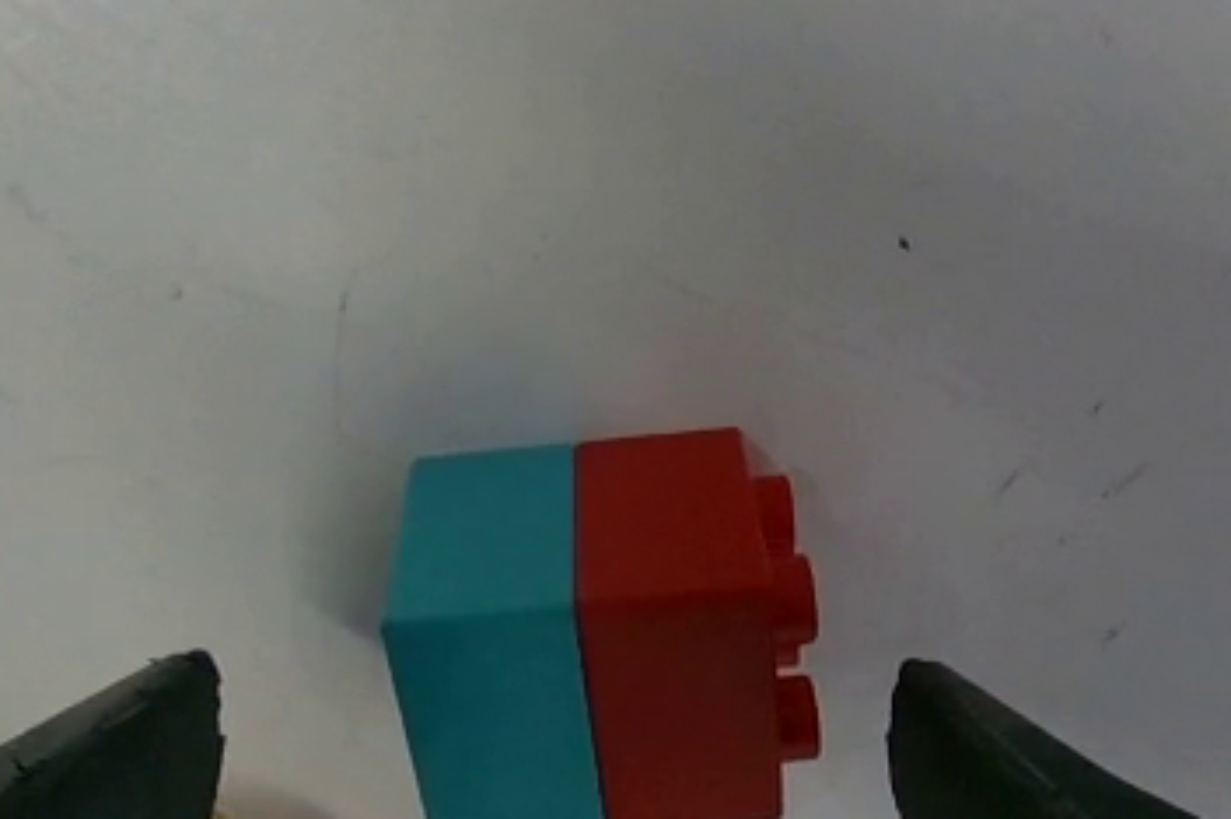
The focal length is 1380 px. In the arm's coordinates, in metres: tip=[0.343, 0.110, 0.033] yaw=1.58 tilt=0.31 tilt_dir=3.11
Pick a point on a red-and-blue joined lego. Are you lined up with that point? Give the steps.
Red-and-blue joined lego: pixel (599, 635)
Going straight down, the gripper lands at: (548, 688)
Gap right in the image ≈ 0.005 m
Gap up in the image ≈ 0.015 m
Image right, in the arm's axes = (cos(yaw), sin(yaw)) = (cos(1.58), sin(1.58)) = (-0.009, 1.000)
Image up, in the arm's axes = (-sin(yaw), cos(yaw)) = (-1.000, -0.009)
Move = gap right × image right + gap up × image up = 0.005 × (-0.009, 1.000) + 0.015 × (-1.000, -0.009) = (-0.015, 0.005) m
Target = tip + move = (0.343, 0.110) + (-0.015, 0.005) = (0.328, 0.115) m
Length of the move = √((-0.015)² + 0.005²) = 0.016 m
Lined up (within 0.02 m)? 0.016 < 0.02, so yes
